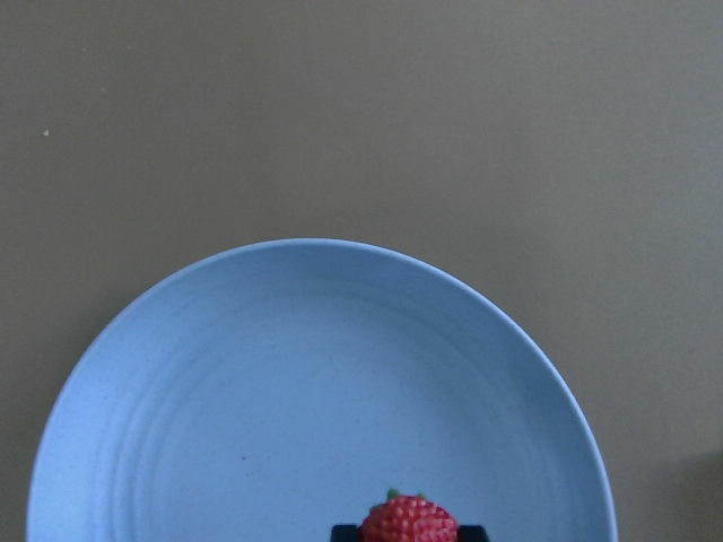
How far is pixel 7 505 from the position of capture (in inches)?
9.42

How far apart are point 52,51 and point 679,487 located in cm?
34.4

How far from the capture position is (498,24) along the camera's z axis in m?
0.232

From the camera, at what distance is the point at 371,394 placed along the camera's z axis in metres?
0.221

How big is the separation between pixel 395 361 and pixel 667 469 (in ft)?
0.388

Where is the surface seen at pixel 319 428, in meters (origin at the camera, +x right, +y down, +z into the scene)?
(-0.018, 0.068, 0.222)

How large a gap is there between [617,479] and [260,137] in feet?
0.698

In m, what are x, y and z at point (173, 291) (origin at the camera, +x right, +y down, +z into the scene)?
(-0.076, 0.009, 0.211)

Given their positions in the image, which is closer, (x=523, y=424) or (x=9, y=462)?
(x=523, y=424)

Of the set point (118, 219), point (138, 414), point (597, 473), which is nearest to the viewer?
point (597, 473)

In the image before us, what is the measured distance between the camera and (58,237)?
9.69 inches

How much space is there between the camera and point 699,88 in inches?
8.74

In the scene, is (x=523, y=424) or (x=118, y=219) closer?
(x=523, y=424)

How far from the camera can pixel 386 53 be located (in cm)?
23.7

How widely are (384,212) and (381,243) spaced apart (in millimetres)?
14

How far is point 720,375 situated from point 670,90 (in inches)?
4.79

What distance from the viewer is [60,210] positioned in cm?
24.7

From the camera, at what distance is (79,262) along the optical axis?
0.244m

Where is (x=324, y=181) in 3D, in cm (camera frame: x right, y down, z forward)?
(-1.7, -4.0, 23.5)

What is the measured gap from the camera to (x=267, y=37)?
0.798ft

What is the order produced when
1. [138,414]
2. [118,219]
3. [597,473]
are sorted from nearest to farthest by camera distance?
[597,473] < [138,414] < [118,219]

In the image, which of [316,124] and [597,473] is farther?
[316,124]

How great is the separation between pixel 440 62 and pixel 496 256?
9.1 centimetres
